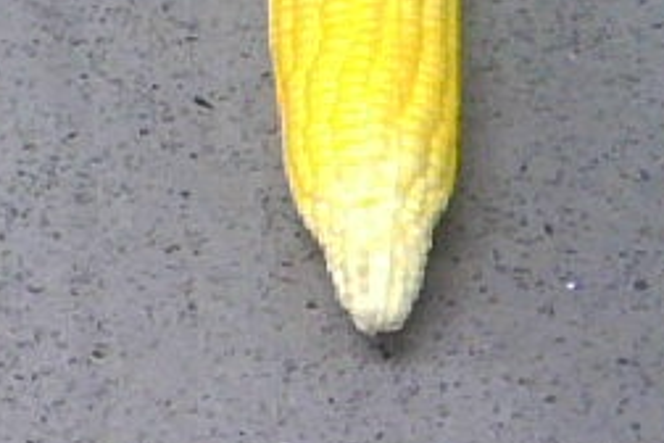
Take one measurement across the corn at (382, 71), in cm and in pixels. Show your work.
Real size: about 4.7 cm
Edge pixels: (272, 71), (462, 71)
Apparent size = 462 - 272 = 190 px
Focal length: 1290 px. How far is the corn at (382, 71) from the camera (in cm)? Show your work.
Distance from the camera = focal length * real size / apparent size = 1290 * 4.7 / 190 = 31.9 cm
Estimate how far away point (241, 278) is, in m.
0.331
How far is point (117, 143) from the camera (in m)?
0.355
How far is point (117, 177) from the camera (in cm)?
34.9
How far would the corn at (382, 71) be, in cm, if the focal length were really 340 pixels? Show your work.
Distance from the camera = focal length * real size / apparent size = 340 * 4.7 / 190 = 8.4 cm
